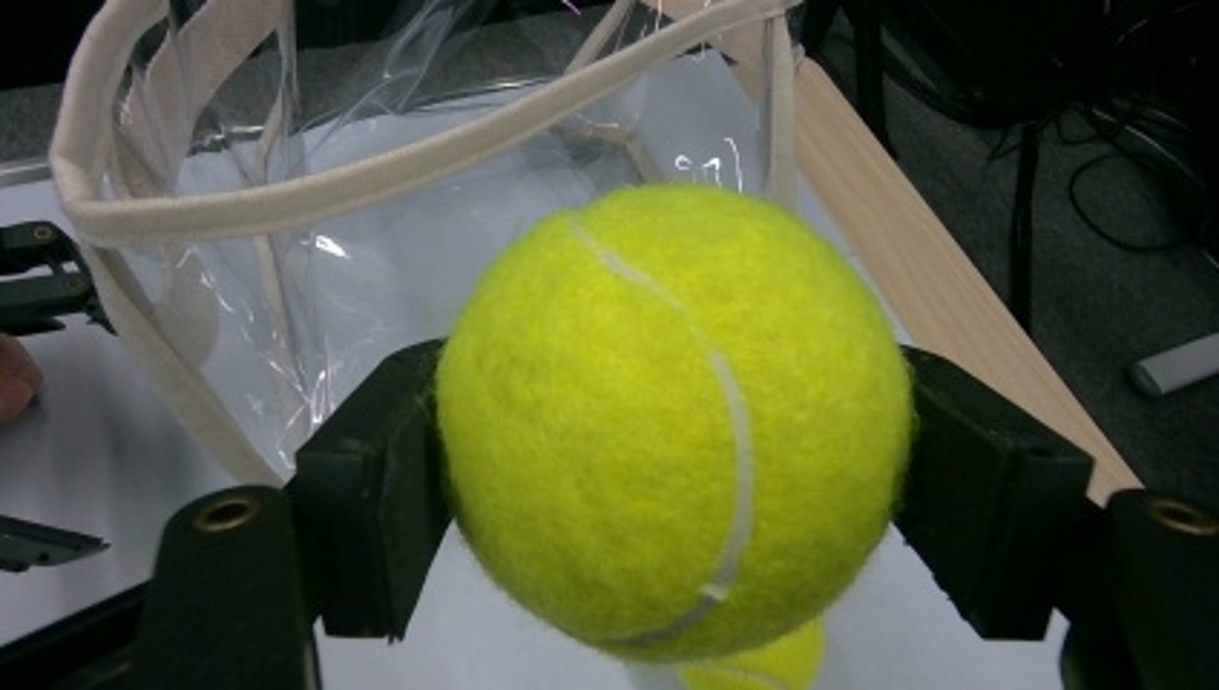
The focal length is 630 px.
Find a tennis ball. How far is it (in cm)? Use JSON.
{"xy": [674, 409], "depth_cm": 6.7}
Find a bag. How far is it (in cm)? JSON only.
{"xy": [303, 185], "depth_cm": 12.7}
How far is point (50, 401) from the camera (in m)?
0.311
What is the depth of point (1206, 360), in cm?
115.0
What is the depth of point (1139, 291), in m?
1.271
